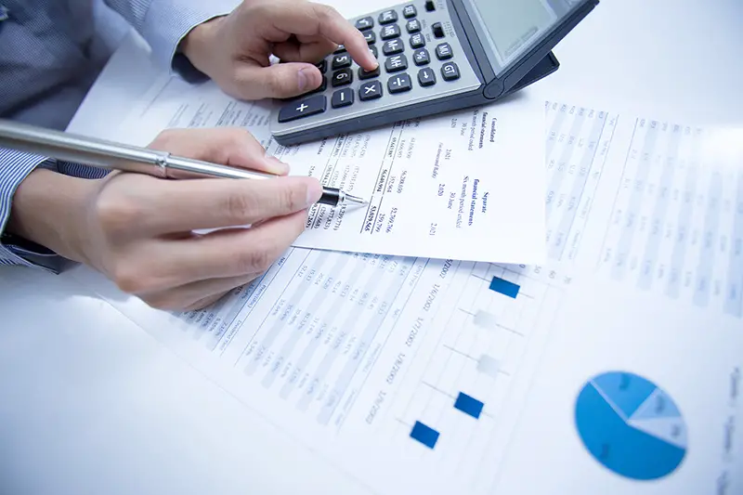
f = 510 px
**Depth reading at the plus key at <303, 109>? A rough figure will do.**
24 cm.

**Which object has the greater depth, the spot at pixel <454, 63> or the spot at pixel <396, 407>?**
The spot at pixel <454, 63>.

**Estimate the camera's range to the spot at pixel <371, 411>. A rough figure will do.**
18 cm.

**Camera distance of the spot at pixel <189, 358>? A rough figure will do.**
20 cm.

